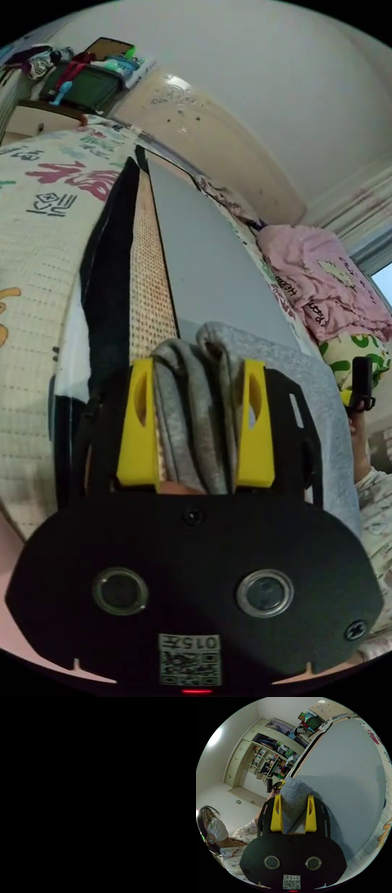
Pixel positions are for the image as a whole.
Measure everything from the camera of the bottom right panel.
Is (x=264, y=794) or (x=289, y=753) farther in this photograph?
(x=264, y=794)

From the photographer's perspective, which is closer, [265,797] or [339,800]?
[339,800]

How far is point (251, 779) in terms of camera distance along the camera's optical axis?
3356 mm

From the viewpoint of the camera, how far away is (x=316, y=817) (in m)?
0.071

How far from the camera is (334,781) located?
100mm

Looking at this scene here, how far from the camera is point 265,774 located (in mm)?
3047

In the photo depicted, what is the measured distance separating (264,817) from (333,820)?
0.343 ft

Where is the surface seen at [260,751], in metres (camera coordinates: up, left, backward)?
(2.834, 2.080, -2.618)

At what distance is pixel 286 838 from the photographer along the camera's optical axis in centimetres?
4.6

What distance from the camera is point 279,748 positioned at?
8.219 feet

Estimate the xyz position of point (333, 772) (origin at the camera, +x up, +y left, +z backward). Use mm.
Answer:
(54, -94, -109)

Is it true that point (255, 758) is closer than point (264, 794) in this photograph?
Yes

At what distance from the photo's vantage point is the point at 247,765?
2.855 meters

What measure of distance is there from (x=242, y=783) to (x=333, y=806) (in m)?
5.063

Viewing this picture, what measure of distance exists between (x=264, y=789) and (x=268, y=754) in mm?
2408

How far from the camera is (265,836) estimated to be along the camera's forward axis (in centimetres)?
4.6

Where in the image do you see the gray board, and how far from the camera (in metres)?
[343,779], 0.083 metres

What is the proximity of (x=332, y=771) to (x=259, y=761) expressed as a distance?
4163 mm
